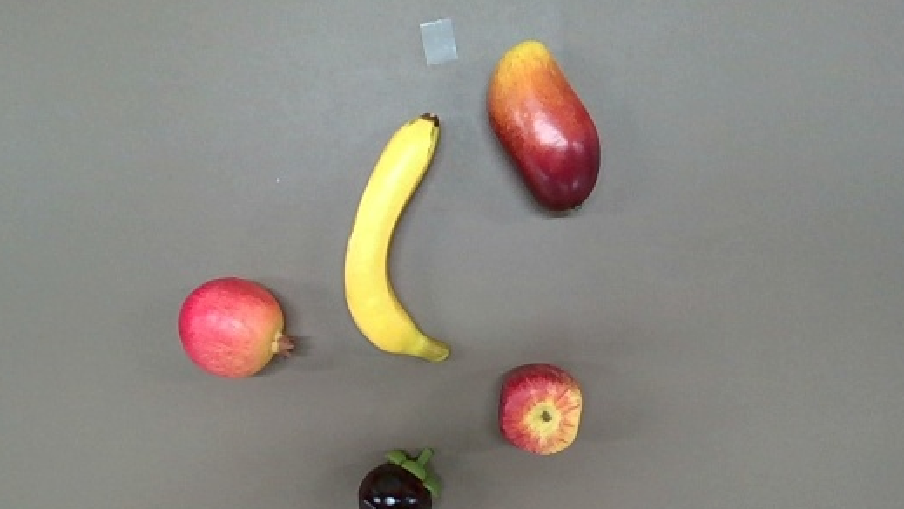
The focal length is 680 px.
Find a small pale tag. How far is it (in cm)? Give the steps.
Position in the image: (439, 40)
Edge pixels: (435, 22), (442, 63)
Apparent size = sqrt((442 - 435)^2 + (63 - 22)^2) = 42 px
Physical size: about 3.0 cm
Depth = focal length * physical size / apparent size = 680 * 3.0 / 42 = 48.6 cm
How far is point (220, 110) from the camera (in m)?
0.520
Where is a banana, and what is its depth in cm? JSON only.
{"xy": [382, 246], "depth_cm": 51.2}
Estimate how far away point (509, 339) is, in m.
0.560
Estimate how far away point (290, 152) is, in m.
0.527
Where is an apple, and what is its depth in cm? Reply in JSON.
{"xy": [540, 408], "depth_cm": 51.0}
